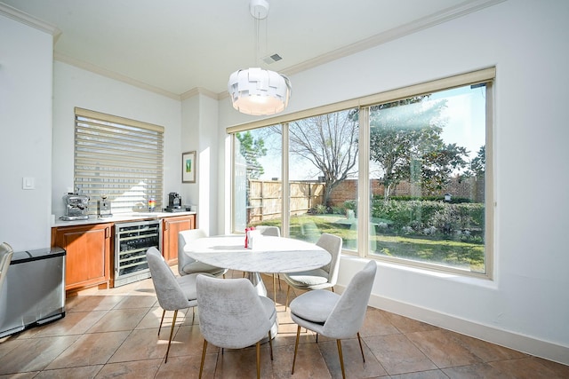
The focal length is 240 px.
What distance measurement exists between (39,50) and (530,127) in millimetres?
4634

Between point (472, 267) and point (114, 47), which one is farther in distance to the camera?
point (114, 47)

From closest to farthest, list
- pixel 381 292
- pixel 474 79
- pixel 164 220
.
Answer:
pixel 474 79, pixel 381 292, pixel 164 220

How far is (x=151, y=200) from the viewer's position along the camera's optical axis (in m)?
3.94

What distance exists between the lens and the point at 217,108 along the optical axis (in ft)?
14.4

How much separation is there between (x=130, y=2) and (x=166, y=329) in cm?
304

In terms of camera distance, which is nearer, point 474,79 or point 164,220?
point 474,79

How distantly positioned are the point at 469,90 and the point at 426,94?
14.3 inches

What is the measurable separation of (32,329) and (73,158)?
2.06m

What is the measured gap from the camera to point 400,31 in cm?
250

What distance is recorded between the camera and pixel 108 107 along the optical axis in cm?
354

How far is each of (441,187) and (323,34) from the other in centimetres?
207

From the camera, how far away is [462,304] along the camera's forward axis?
2180 mm

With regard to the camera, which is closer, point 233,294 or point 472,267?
point 233,294

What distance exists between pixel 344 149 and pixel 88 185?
360 centimetres

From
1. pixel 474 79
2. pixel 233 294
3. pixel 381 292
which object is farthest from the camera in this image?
pixel 381 292

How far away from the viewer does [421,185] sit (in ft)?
8.36

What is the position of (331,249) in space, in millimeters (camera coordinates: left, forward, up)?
(-482, 2469, -624)

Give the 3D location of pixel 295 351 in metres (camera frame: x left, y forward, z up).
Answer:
(-0.08, 1.67, -1.13)

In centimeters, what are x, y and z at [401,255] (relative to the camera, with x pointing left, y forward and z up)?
(-130, 266, -73)

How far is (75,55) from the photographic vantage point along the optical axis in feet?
10.0

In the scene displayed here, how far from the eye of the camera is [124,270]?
3230 millimetres

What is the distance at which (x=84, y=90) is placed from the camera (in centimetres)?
330
